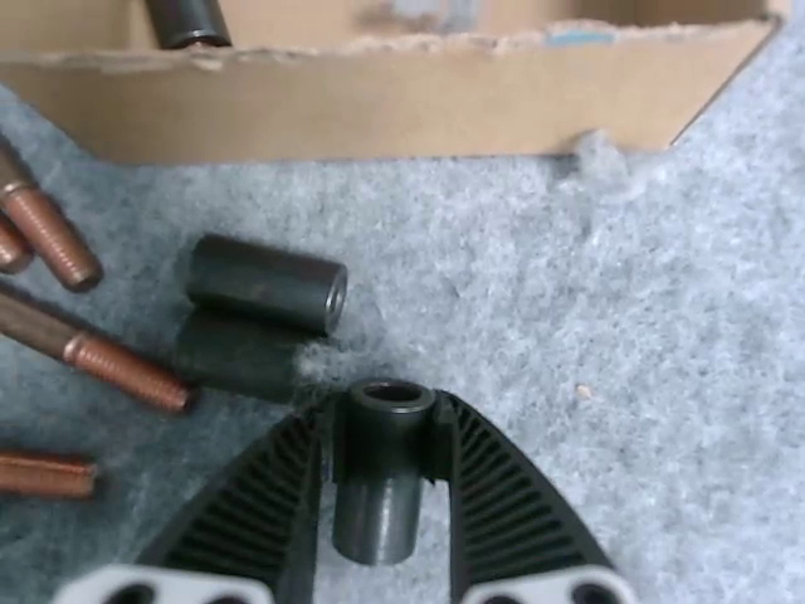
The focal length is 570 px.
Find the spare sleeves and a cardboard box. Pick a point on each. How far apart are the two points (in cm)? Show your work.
Spare sleeves: pixel (267, 283), depth ≈ 12.7 cm
Cardboard box: pixel (379, 101), depth ≈ 12.1 cm
Gap in the image plane ≈ 4.6 cm
Depth gap = 12.7 - 12.1 = 0.6 cm
Distance = √(gap in the image plane² + depth gap²) = √(4.6² + 0.6²) = 4.6 cm
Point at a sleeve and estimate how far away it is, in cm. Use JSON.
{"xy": [381, 483], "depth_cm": 11.1}
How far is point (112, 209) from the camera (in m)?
0.147
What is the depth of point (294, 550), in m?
0.083
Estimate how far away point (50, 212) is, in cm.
14.0
